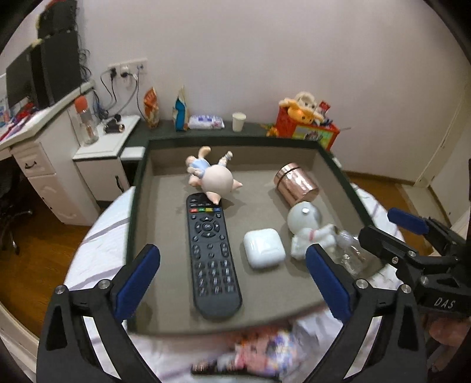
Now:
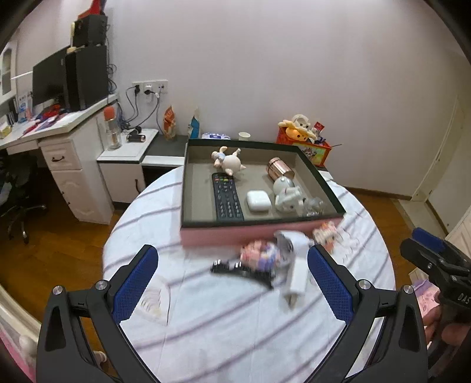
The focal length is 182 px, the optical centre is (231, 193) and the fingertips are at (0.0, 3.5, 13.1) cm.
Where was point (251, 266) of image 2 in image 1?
[251, 373]
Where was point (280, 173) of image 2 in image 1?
[299, 194]
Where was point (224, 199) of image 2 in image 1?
[205, 254]
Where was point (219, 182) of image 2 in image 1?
[198, 215]
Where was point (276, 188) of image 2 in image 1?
[294, 222]
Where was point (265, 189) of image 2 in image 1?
[274, 220]
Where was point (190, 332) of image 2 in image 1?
out of view
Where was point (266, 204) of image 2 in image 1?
[277, 257]
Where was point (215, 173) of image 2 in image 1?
[193, 194]
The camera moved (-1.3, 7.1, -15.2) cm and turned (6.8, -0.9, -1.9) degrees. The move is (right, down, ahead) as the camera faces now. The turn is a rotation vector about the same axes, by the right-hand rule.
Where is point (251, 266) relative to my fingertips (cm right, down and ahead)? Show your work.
Match in image 1: (251, 373)
Lens distortion: too large to triangulate
Depth by eye ≈ 23.5 cm
Right of the camera ≈ 2.8 cm
Down from the camera ≈ 10.0 cm
From the fingertips = (right, down, depth) − fingertips = (2.8, 10.0, 23.5) − (0.0, 3.5, 13.1) = (2.8, 6.5, 10.4) cm
Is that point where the fingertips would close? no
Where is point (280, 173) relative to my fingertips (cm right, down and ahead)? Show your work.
Match in image 1: (299, 194)
Lens distortion: small
With the camera's turn undone = (299, 194) rotated by (-6.8, 0.9, 1.9) degrees = (302, 218)
Disparity in y = 218 − 173 = 45 px
Pixels from centre = 218 − 193 = 25 px
Depth = (focal length × move down − pixels from centre × move ahead) ÷ disparity = (182 × 7.1 − 25 × (-15.2)) ÷ 45 = (1292.2 − (-380)) ÷ 45 = 1672.2 ÷ 45 = 37.2 cm
Right of the camera ≈ 10.4 cm
Down from the camera ≈ -4.2 cm
From the fingertips = (right, down, depth) − fingertips = (10.4, -4.2, 37.2) − (0.0, 3.5, 13.1) = (10.4, -7.7, 24.1) cm
Is that point where the fingertips would close? no
